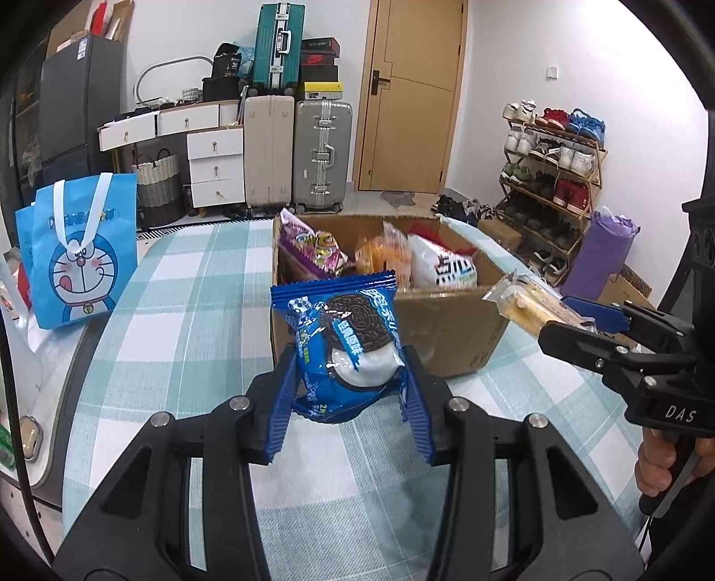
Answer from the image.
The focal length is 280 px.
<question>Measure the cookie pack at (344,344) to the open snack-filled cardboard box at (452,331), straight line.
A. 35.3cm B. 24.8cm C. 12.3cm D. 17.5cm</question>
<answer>C.</answer>
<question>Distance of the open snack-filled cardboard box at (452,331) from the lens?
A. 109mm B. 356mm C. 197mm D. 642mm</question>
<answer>C.</answer>
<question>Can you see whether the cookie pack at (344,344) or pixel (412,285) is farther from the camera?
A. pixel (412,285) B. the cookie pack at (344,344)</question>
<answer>A.</answer>
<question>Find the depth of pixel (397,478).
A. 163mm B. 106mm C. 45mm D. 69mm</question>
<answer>A.</answer>
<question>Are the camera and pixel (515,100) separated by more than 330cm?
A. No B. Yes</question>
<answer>A.</answer>
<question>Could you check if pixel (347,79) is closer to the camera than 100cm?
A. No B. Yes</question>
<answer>A.</answer>
